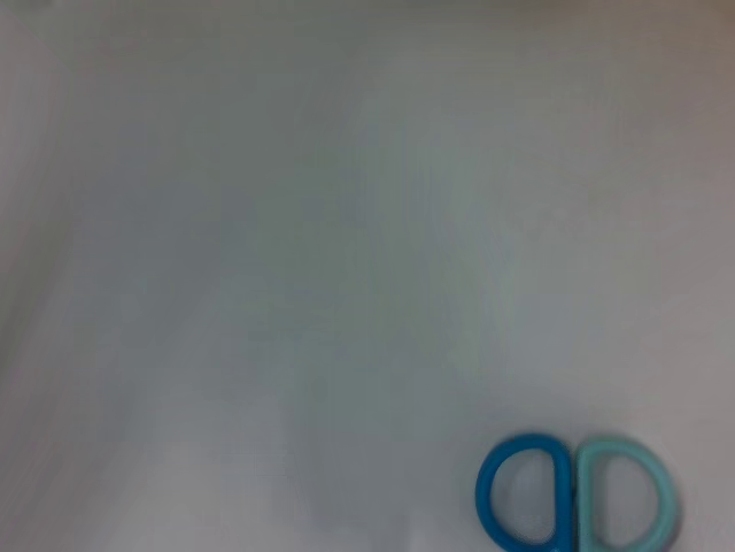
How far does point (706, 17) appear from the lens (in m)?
0.21

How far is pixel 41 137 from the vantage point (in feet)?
0.80

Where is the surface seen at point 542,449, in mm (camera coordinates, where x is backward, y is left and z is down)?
(-200, -48, 49)

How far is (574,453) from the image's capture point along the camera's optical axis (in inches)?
7.92

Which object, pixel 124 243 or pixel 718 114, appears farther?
pixel 124 243

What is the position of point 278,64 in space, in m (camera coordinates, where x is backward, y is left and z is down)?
(-0.230, 0.032, -0.070)

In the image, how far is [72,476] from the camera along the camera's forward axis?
0.751ft

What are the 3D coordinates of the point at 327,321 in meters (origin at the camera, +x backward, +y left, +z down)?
(-0.218, 0.015, 0.014)

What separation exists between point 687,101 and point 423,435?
12.5 cm

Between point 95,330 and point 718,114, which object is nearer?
point 718,114

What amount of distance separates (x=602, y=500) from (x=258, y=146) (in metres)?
0.15

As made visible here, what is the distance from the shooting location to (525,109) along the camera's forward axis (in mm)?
213

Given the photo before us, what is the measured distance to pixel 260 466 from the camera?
0.715ft

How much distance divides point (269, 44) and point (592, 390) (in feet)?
0.49

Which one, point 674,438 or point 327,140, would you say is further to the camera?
point 327,140

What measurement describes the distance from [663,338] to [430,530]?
0.287ft

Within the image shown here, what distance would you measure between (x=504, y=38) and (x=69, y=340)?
0.17 metres

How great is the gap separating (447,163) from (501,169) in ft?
0.06

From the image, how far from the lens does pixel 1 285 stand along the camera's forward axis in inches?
9.47

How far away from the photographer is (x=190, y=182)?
0.760 ft

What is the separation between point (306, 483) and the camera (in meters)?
0.21
